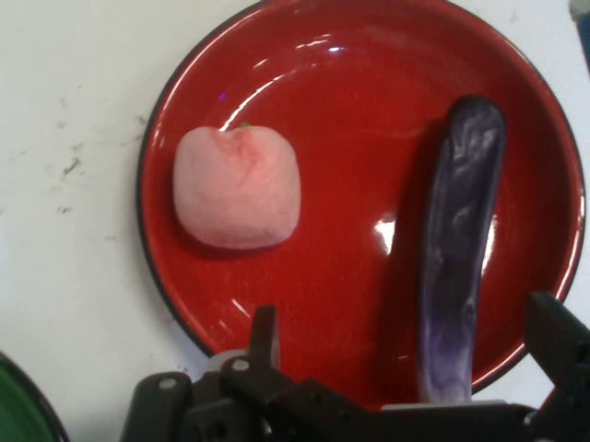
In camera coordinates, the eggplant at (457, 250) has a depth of 11.2 in.
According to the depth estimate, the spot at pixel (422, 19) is 13.3 in from the camera.
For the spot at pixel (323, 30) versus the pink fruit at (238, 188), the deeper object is the spot at pixel (323, 30).
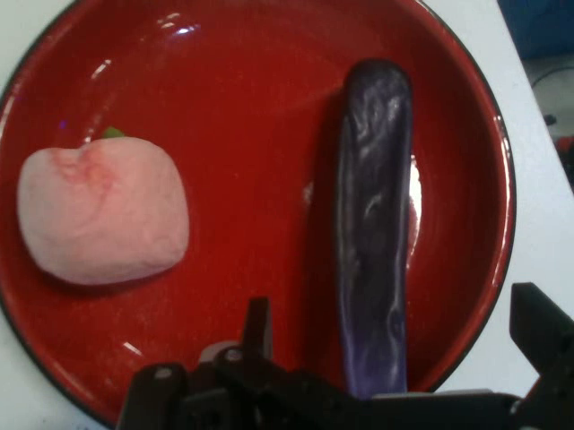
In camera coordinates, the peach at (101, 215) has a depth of 8.2 in.
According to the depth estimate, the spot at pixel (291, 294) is 10.7 in from the camera.
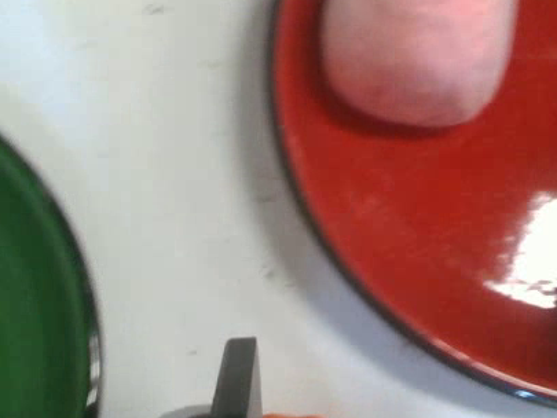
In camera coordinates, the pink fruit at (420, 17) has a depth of 10.3 in.
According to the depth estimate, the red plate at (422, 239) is 12.2 in from the camera.
